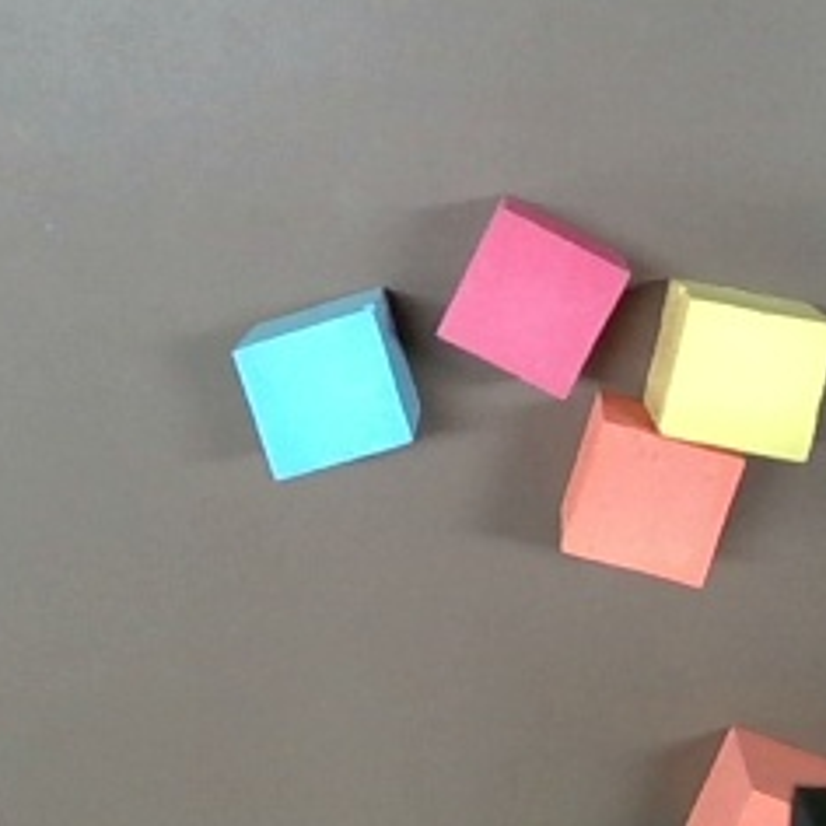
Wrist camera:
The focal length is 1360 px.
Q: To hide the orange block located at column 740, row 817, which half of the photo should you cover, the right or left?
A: Right.
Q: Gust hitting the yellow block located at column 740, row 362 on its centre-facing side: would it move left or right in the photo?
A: Right.
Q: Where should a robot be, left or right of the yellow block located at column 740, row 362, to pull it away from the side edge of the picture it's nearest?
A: Left.
